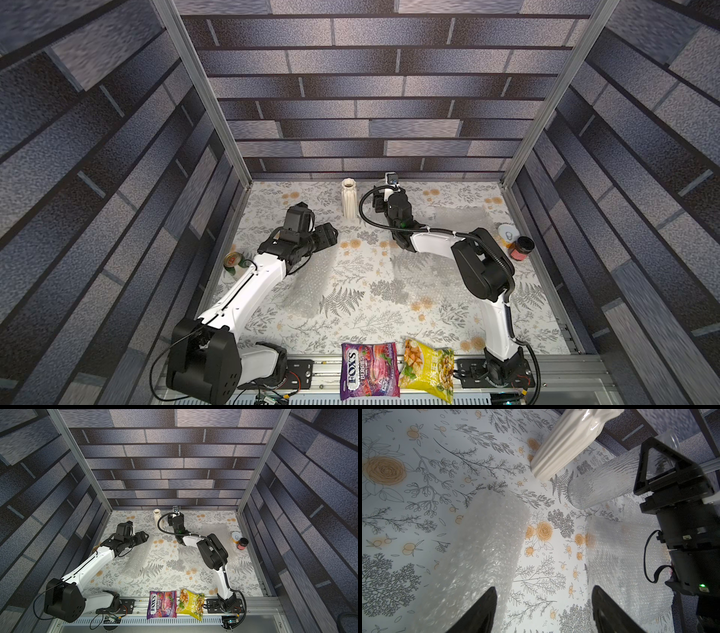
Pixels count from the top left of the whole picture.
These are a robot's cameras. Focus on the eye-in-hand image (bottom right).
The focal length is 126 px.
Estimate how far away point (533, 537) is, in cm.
26.6
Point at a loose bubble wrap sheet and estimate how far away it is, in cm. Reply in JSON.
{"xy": [623, 554], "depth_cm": 40.6}
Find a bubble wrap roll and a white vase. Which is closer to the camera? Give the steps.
Bubble wrap roll: pixel (486, 554), depth ≈ 14.8 cm
White vase: pixel (565, 444), depth ≈ 19.5 cm
Depths: 14.8 < 19.5
Answer: bubble wrap roll
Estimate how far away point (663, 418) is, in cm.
39.3
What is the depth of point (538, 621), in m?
0.244
